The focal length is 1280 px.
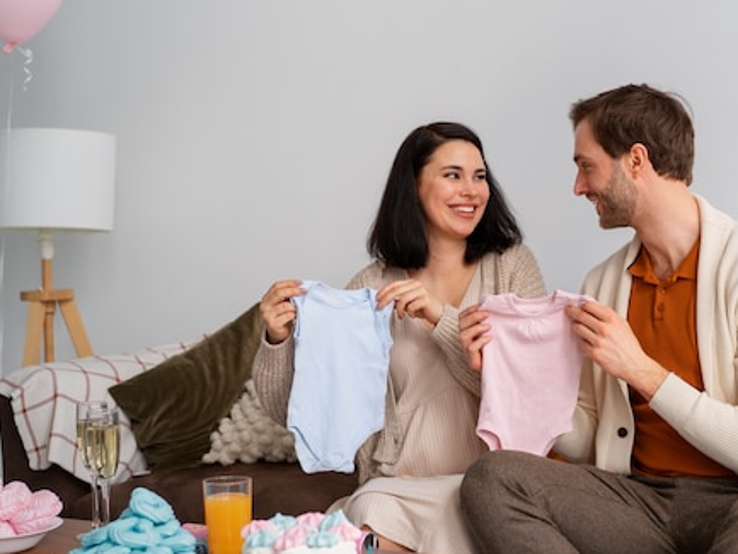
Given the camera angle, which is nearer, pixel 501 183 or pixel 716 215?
pixel 716 215

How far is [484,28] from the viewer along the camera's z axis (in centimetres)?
358

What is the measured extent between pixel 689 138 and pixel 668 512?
70 centimetres

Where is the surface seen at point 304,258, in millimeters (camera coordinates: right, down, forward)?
(-201, -59, 3998)

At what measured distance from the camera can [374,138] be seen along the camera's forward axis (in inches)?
151

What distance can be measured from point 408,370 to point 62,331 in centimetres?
229

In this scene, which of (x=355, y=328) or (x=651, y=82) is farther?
(x=651, y=82)

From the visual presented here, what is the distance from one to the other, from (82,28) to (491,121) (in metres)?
1.75

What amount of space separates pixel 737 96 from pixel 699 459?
1.21m

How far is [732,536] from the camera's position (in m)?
1.99

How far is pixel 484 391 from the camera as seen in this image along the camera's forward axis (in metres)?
2.43

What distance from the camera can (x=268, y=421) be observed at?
3.25m

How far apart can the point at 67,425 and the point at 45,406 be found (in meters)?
0.08

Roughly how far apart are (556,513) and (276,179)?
82.7 inches

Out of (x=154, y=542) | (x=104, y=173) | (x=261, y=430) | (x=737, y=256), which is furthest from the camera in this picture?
(x=104, y=173)

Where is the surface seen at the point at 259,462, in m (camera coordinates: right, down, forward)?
(-0.28, 0.47, 3.28)

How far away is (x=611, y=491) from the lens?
227 cm

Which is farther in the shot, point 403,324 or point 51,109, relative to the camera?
point 51,109

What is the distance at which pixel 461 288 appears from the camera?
2.72 metres

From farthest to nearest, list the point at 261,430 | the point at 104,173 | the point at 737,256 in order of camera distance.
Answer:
the point at 104,173, the point at 261,430, the point at 737,256

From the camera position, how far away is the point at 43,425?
10.4ft

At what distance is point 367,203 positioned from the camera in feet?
12.7

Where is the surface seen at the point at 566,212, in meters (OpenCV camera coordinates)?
(0.53, -0.18, 3.43)
